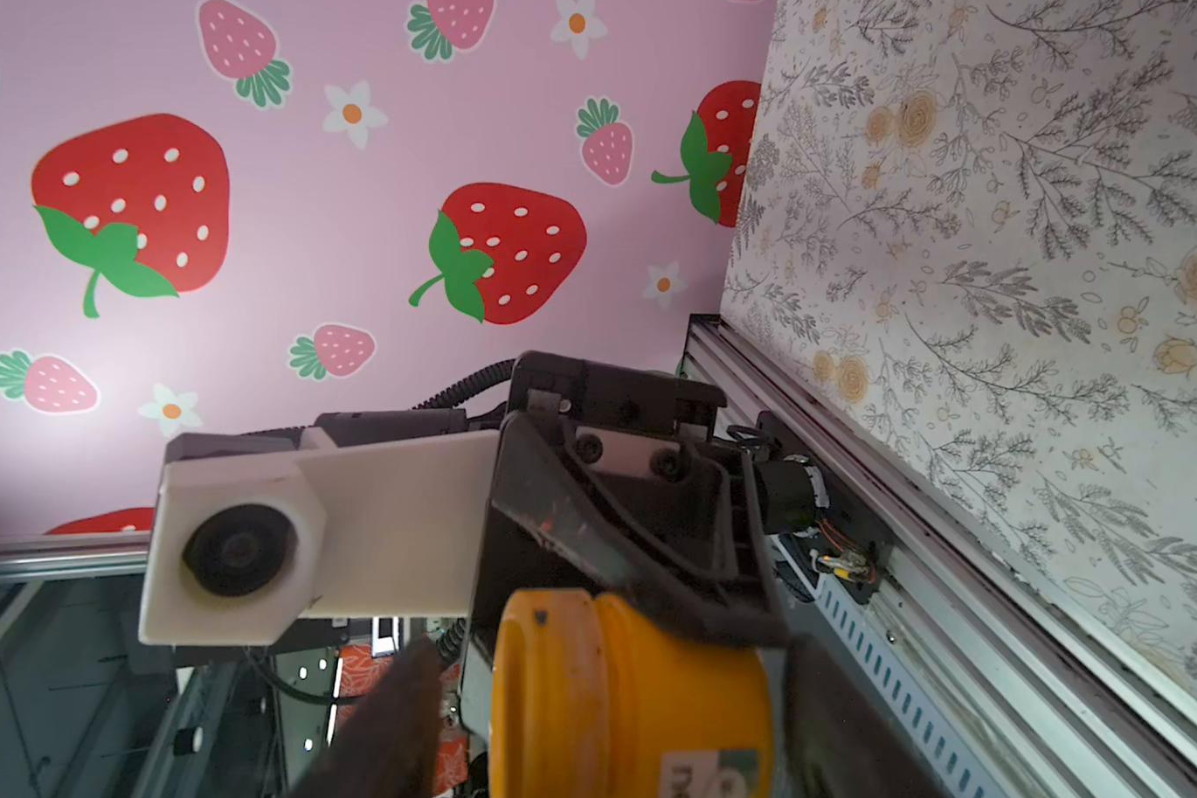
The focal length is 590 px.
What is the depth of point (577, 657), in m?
0.086
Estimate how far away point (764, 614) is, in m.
0.094
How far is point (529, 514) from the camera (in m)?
0.131
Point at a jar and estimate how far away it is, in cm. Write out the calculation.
Pixel: (632, 733)
Edges: (491, 728), (773, 728)
Span in pixels = 773 - 491 = 282 px
Actual span ≈ 4.2 cm
Depth = focal length · actual span / span in pixels = 590 · 4.2 / 282 = 8.8 cm
